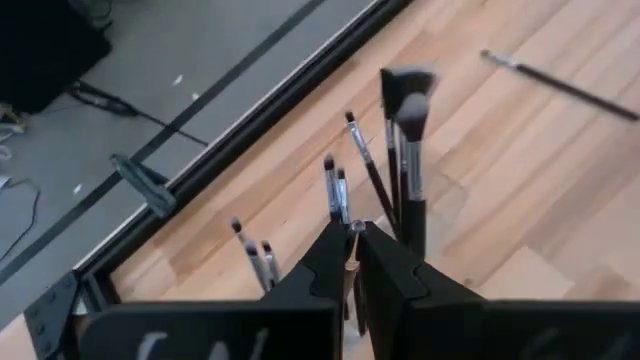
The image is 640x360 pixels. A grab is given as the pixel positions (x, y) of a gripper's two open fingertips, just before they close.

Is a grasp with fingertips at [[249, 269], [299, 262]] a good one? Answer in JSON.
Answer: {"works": true}

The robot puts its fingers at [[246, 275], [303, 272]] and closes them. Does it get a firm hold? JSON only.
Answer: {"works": true}

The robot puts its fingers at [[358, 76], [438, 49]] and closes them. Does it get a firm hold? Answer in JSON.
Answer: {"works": false, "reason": "misses"}

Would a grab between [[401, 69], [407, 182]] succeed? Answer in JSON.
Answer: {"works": true}

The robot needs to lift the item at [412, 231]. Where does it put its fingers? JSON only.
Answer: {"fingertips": [[370, 121], [438, 128]]}

